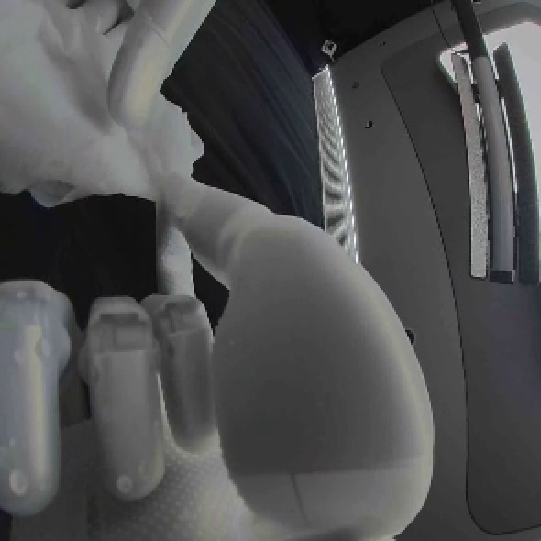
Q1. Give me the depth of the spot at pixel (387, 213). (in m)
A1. 1.531 m

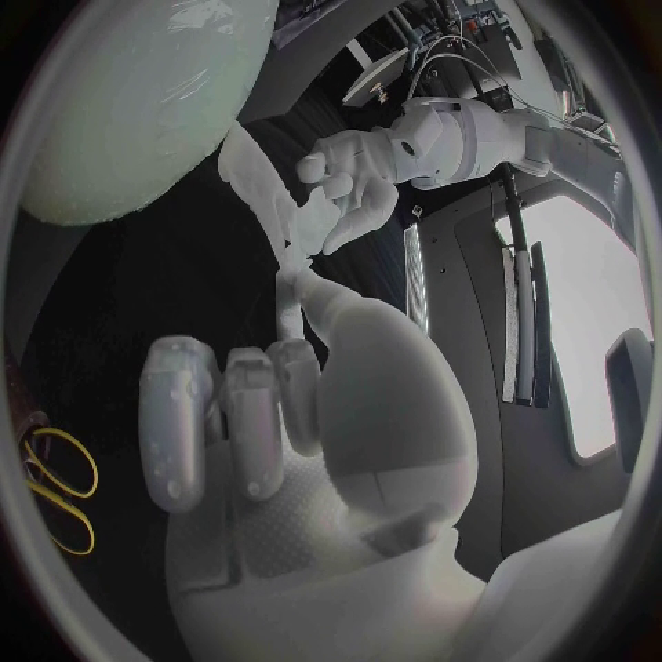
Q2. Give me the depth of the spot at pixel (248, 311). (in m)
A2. 0.602 m

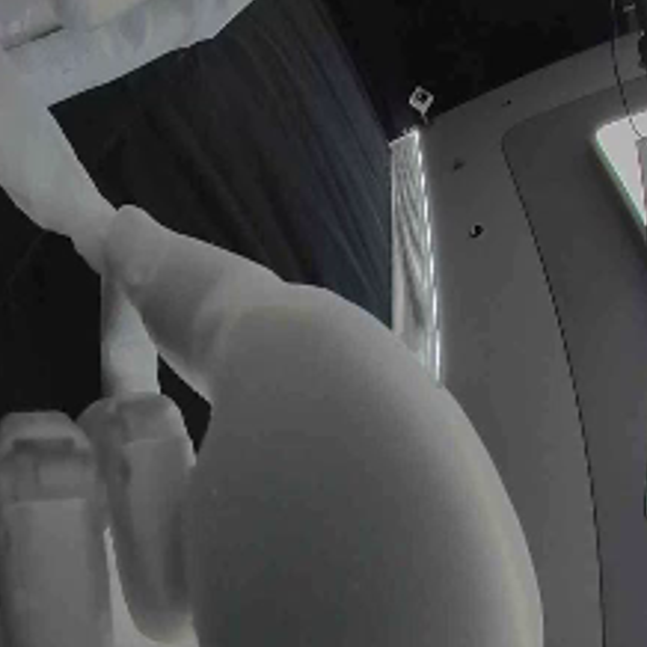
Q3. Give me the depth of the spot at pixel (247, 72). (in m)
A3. 1.196 m

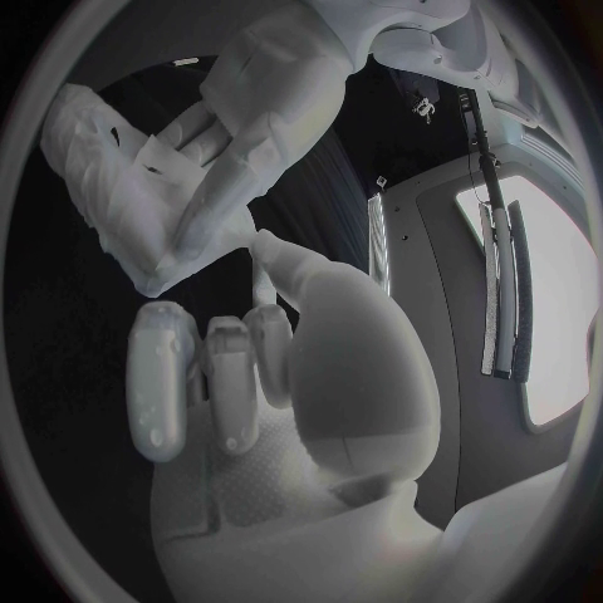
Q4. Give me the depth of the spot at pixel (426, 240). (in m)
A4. 1.447 m

